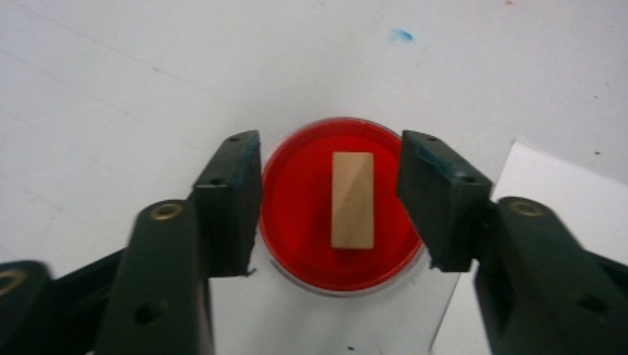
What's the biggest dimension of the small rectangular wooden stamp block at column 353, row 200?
~35 millimetres
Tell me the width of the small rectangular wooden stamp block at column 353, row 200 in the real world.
~15 millimetres
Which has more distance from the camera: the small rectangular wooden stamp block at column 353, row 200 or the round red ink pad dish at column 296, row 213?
The round red ink pad dish
